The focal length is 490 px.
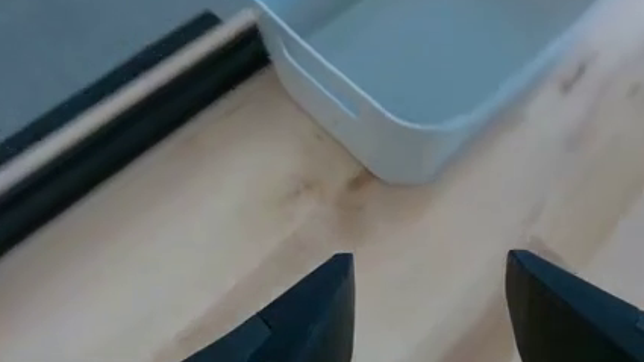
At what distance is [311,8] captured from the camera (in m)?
0.325

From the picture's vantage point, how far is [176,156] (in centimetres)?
32.1

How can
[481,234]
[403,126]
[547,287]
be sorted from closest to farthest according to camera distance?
1. [547,287]
2. [403,126]
3. [481,234]

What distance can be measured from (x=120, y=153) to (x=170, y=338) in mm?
115

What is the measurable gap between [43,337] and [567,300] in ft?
0.945

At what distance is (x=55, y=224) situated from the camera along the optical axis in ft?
1.003

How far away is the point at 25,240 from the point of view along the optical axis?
302mm

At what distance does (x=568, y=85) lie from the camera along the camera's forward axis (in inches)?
12.98

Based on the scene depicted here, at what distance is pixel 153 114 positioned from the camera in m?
0.320

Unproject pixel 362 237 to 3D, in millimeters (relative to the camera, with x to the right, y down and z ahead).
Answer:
(25, 34, 293)

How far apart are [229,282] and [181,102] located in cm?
11.9

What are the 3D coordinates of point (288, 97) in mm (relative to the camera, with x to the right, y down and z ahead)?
(-21, -56, 337)

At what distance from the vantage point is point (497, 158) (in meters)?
0.310

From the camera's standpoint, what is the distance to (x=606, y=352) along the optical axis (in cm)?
6.2

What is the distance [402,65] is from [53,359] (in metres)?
0.274

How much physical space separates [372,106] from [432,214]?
0.322ft

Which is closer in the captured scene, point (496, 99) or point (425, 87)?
point (496, 99)

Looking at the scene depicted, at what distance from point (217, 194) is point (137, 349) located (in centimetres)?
9.6

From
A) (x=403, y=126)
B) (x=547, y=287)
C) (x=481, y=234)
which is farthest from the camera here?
(x=481, y=234)

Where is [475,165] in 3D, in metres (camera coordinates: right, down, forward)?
(0.099, -0.010, 0.308)

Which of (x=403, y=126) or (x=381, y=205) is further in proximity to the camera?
(x=381, y=205)

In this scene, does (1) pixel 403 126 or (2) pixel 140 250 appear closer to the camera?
(1) pixel 403 126

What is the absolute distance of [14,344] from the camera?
0.280m
